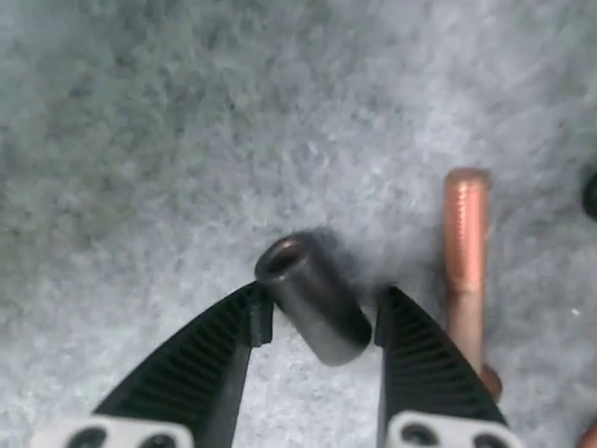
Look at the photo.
Question: So how far away from us is the surface at (536, 361) in this picture? No need to be exact. Use a full sentence.
Answer: In camera coordinates, the surface at (536, 361) has a depth of 0.13 m.

Question: Under 0.16 m from the camera, the grey carpet near (141, 141)? Yes or no?
Answer: Yes.

Question: in the picture how much farther away the surface at (354, 362) is than the surface at (455, 247)
No need to be exact. Use a full sentence.
Answer: Behind the surface at (455, 247), at a greater camera distance, sits the surface at (354, 362), by 0.03 m.

Question: Compute the depth of the short black cylindrical sleeve near (313, 310) in camera coordinates. No need to be exact. Use a full sentence.
Answer: The short black cylindrical sleeve near (313, 310) has a depth from the camera of 0.11 m.

Question: please estimate depth for the long copper-coloured bolt near (465, 261)
No need to be exact. Use a full sentence.
Answer: In this image, the depth of the long copper-coloured bolt near (465, 261) is roughly 0.11 m.

Question: Camera distance of the surface at (352, 182)? No need to be exact. Use a full sentence.
Answer: The distance from the camera to the surface at (352, 182) is 0.11 m.

Question: Give me the depth of the surface at (206, 243). No need to be exact. Use a full sentence.
Answer: The surface at (206, 243) sits 0.12 m from the camera.

Question: How much is the distance from the surface at (455, 247) to the grey carpet near (141, 141)? No need to be exact. Use a full sentence.
Answer: The distance separating the surface at (455, 247) and the grey carpet near (141, 141) is roughly 0.08 m.

